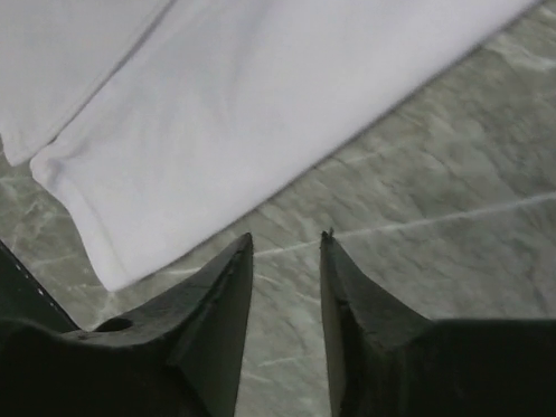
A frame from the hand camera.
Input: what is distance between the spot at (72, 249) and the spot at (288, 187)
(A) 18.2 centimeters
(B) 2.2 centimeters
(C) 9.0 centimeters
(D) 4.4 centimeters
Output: A
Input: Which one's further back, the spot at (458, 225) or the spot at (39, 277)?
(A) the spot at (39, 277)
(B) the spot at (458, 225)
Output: A
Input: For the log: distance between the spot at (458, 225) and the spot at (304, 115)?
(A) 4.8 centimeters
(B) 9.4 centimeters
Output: B
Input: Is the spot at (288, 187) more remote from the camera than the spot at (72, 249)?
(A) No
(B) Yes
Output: A
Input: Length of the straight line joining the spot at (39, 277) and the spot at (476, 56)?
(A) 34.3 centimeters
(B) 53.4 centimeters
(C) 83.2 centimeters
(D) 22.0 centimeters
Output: A
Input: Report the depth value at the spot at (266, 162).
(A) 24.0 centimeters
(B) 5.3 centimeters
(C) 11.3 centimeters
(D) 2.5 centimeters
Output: A
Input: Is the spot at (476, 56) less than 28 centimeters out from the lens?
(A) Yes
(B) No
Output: A
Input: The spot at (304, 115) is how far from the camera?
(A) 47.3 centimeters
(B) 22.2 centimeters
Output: B
